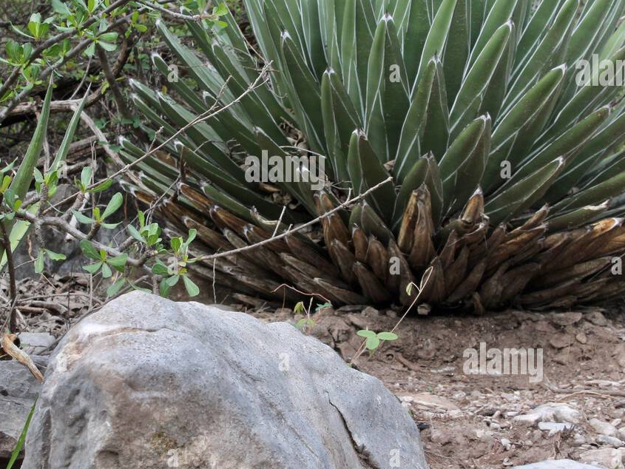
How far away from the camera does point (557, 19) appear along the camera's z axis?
3.48m

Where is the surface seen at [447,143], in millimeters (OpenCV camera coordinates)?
(505, -343, 3451)

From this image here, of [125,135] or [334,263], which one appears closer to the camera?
[334,263]

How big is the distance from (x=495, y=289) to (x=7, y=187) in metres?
2.07

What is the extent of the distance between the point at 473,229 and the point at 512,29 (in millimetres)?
732

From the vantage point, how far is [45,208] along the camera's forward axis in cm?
259

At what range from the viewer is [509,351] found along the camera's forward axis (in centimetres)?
356

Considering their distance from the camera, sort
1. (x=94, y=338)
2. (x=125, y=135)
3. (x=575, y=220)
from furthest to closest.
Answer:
(x=125, y=135)
(x=575, y=220)
(x=94, y=338)

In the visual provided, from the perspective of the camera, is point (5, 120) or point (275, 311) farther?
point (5, 120)

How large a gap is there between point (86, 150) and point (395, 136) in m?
1.99

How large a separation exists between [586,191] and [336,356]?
162cm

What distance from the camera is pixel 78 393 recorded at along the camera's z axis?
181cm

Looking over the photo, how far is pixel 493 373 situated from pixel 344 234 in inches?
30.1

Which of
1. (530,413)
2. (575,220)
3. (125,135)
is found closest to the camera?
(530,413)

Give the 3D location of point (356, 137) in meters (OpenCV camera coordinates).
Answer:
(0.16, -0.34, 3.26)

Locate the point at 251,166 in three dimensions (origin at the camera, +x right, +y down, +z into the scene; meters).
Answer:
(-0.25, -0.28, 3.79)

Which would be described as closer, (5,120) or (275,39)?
(275,39)

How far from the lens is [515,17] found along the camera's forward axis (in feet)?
12.1

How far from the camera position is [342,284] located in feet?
12.3

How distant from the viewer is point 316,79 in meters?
3.71

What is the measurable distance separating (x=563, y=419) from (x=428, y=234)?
2.66 feet

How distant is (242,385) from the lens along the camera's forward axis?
6.38ft

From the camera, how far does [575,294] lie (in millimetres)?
3933
